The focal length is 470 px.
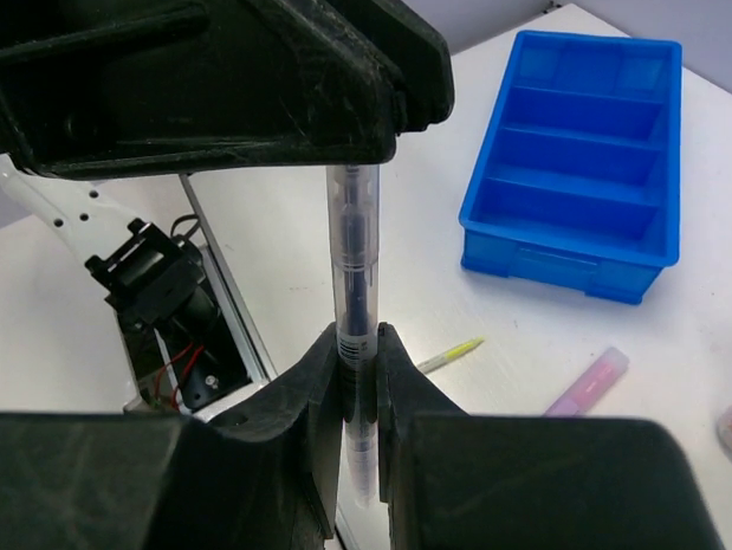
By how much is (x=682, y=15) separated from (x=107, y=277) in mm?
786

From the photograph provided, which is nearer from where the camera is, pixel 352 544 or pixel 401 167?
pixel 352 544

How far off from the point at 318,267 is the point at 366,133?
1.588 ft

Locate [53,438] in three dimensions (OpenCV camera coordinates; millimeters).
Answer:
(-23, 12, 34)

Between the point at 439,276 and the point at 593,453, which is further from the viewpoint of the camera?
the point at 439,276

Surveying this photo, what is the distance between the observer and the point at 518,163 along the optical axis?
57.7 cm

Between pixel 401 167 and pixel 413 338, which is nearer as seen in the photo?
pixel 413 338

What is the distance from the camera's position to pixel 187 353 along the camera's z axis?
0.498 m

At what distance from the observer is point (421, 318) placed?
0.494m

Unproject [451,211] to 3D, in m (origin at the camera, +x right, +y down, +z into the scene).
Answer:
(0.105, -0.078, 0.568)

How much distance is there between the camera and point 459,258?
528 mm

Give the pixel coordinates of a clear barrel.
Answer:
[355,266]

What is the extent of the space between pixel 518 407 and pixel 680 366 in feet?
0.527

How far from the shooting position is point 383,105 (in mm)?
66

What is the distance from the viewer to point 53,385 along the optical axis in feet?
1.673

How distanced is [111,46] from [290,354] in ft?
1.400

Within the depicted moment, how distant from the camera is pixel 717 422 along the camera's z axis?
1.305 ft

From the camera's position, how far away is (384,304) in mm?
509
